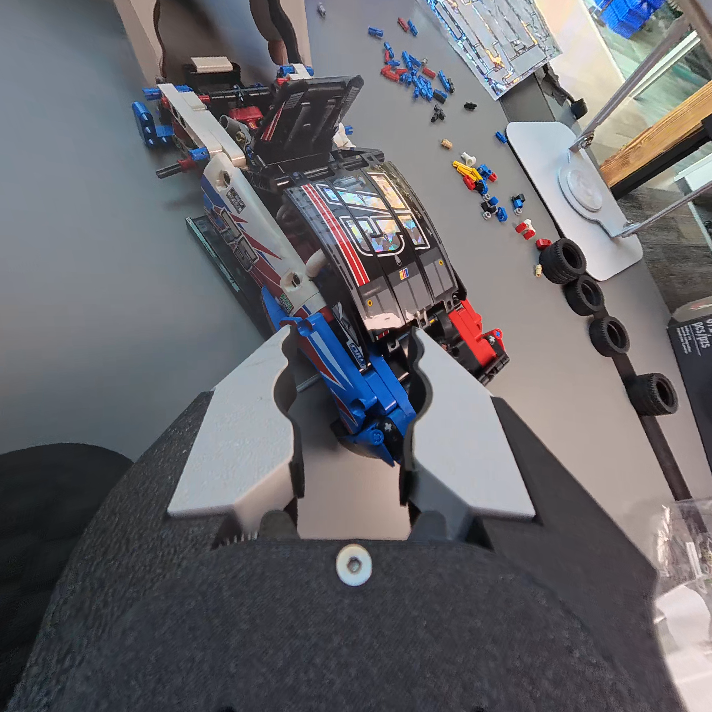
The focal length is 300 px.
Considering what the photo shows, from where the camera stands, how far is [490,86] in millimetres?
378

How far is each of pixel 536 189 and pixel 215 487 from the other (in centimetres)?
44.7

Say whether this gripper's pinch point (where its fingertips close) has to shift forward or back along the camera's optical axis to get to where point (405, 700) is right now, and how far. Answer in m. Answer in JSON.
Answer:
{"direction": "back", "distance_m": 0.115}

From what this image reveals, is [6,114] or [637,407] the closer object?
[6,114]

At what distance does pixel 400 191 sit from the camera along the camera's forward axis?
164 millimetres

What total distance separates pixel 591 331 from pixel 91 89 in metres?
0.46

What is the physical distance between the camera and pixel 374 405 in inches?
5.98

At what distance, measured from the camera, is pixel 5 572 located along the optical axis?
0.11 metres

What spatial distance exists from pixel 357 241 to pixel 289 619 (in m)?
0.14

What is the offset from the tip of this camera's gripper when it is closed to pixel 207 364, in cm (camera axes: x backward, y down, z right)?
(-1.7, 1.9, -8.4)

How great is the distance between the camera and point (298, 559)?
0.05m

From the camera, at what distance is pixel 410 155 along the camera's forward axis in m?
0.29

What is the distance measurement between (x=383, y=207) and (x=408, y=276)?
0.04m

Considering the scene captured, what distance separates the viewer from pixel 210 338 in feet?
0.57

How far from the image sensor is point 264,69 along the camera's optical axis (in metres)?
0.25

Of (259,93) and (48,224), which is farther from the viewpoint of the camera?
(259,93)

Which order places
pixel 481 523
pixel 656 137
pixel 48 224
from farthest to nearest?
1. pixel 656 137
2. pixel 48 224
3. pixel 481 523

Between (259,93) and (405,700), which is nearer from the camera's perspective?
(405,700)

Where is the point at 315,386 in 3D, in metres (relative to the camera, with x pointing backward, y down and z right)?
(-0.189, 0.020, -0.026)

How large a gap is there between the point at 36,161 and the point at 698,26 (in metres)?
0.51

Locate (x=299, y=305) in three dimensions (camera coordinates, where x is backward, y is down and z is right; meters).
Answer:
(-0.156, -0.026, -0.029)

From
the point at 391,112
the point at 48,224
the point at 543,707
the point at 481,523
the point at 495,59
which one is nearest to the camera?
the point at 543,707

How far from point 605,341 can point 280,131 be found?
0.34 metres

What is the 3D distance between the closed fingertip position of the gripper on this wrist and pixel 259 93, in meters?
0.17

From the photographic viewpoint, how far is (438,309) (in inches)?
6.73

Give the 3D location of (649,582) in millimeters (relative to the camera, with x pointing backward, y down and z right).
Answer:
(-234, 178, 230)

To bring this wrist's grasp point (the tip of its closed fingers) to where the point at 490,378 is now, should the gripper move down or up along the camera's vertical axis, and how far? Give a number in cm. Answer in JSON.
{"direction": "down", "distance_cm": 2.8}
